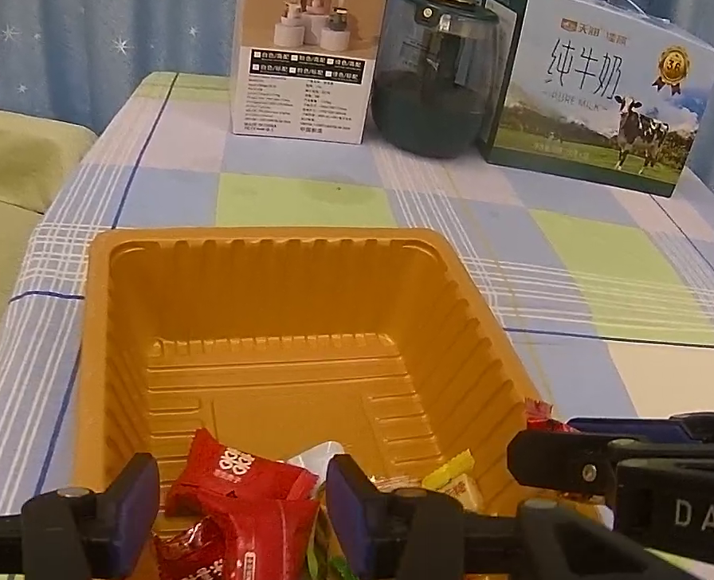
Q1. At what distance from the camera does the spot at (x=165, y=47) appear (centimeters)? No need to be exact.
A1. 91 centimeters

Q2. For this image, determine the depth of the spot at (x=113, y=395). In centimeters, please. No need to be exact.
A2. 24 centimeters

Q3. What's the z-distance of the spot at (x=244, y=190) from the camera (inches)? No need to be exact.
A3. 19 inches

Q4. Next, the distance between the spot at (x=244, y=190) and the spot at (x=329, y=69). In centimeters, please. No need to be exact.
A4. 16 centimeters

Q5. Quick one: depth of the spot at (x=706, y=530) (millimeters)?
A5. 107 millimeters

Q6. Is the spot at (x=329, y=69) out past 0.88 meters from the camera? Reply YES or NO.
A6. NO

